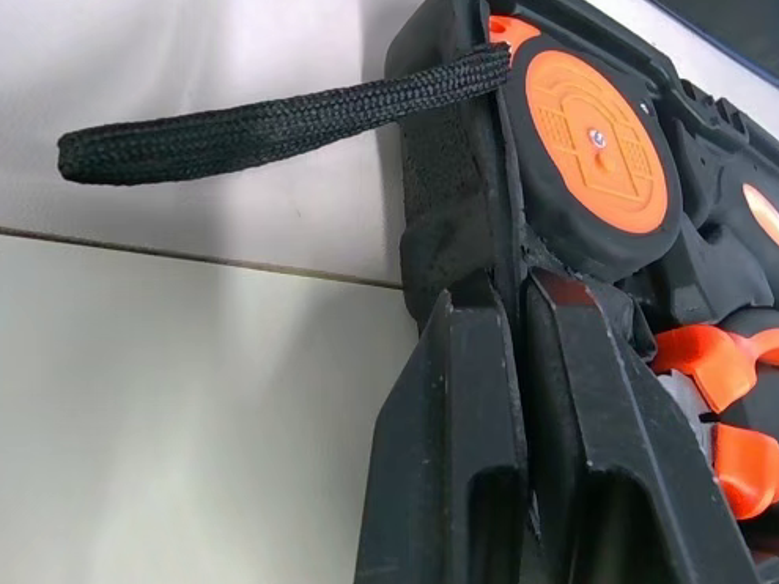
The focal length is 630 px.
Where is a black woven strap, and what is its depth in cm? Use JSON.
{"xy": [195, 145], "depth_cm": 7.9}
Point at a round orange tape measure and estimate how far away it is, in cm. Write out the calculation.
Pixel: (594, 136)
Edges: (561, 50), (645, 233)
Apparent size = √((645 - 561)² + (233 - 50)²) = 201 px
Physical size ≈ 4.6 cm
Distance = focal length × physical size / apparent size = 630 × 4.6 / 201 = 14.4 cm
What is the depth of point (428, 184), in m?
0.11
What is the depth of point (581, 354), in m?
0.07
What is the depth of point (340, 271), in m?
0.12
